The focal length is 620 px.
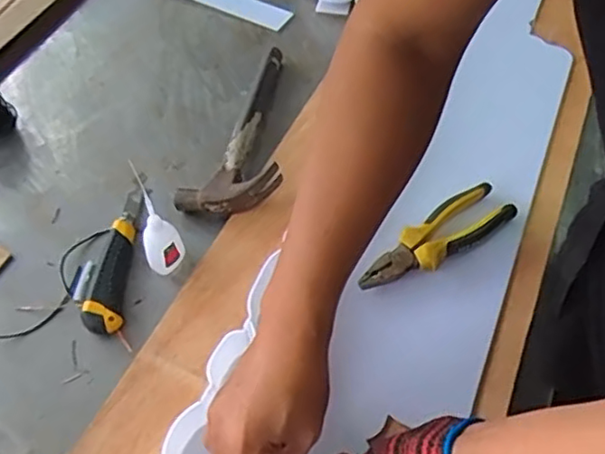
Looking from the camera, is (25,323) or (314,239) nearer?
(314,239)

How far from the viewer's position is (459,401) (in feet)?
1.99

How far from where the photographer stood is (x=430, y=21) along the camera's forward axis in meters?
0.41

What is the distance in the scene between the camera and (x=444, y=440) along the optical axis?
17.13 inches

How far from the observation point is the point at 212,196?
702 mm

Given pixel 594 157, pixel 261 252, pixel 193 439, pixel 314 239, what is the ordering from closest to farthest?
1. pixel 314 239
2. pixel 193 439
3. pixel 261 252
4. pixel 594 157

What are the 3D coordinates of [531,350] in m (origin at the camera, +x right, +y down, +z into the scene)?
(0.222, 0.119, 0.628)

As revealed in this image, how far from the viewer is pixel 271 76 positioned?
862mm

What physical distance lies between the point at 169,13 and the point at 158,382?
0.62 meters

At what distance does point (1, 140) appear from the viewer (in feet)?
2.63

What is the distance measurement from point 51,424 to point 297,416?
28.9 cm

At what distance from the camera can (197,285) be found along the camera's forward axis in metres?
0.66

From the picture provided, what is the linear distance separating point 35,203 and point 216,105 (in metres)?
0.27

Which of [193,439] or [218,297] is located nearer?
[193,439]

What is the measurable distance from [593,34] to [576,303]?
302 mm

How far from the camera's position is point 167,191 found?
75.8 cm

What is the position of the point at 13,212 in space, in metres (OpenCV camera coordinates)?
(-0.352, -0.018, 0.735)

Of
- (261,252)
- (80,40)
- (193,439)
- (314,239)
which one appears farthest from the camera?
(80,40)

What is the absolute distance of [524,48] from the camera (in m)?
0.87

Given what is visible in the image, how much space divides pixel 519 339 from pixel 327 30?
55.1cm

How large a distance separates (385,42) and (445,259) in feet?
1.01

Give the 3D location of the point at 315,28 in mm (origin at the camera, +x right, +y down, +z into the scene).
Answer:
(20, -313, 944)

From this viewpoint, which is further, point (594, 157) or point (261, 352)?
point (594, 157)
